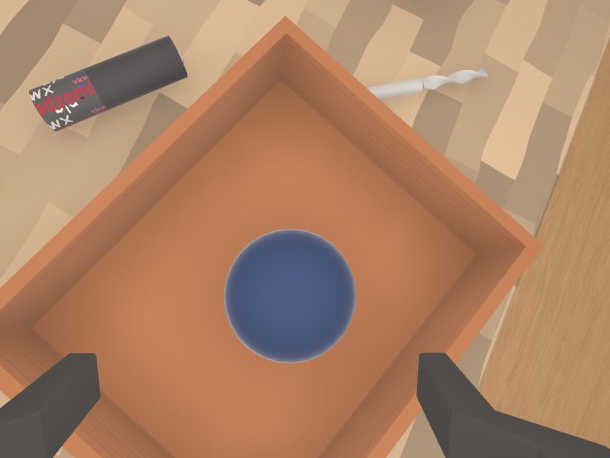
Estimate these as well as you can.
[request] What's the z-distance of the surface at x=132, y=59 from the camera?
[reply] The surface at x=132, y=59 lies at roughly 0.197 m from the camera.
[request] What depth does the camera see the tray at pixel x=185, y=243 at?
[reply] The tray at pixel x=185, y=243 has a depth from the camera of 0.205 m.
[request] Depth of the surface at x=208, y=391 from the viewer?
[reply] From the look of it, the surface at x=208, y=391 is 0.197 m from the camera.
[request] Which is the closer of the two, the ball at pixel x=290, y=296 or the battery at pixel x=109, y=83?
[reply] Out of the ball at pixel x=290, y=296 and the battery at pixel x=109, y=83, closest to the camera is the ball.
